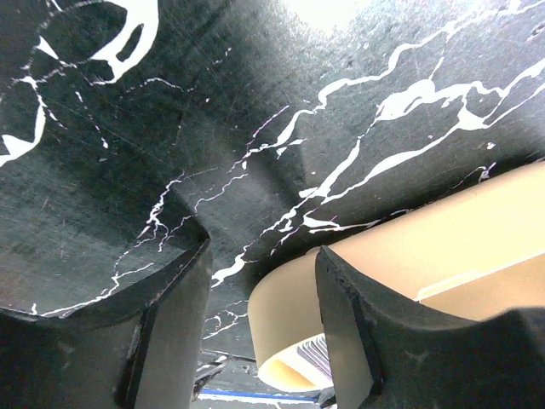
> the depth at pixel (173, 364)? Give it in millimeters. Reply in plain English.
The range from the camera to pixel (173, 364) is 92 millimeters.
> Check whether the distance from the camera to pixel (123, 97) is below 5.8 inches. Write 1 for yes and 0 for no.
1
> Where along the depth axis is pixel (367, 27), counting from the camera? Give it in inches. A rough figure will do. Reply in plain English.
The estimated depth of pixel (367, 27) from the camera is 4 inches.
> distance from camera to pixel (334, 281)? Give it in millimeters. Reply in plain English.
From the viewpoint of this photo, pixel (334, 281) is 105 millimeters away.
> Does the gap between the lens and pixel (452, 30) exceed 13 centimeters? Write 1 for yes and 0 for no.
0
